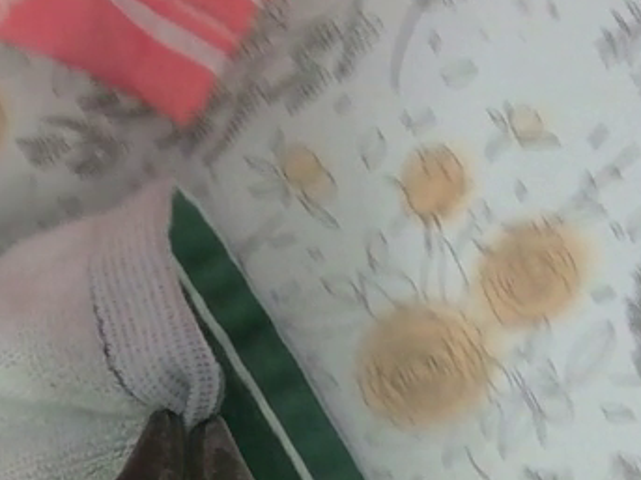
Query: In this picture, how far from the camera is the spot at (621, 256)? In inches, please. Just the number.
Result: 9.9
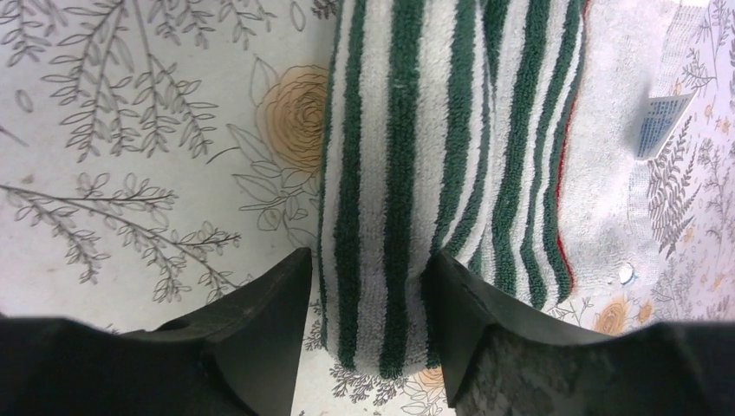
Query: In this picture, how far from the camera is the spot at (379, 74)? In inches, please. Just the number.
Result: 4.4
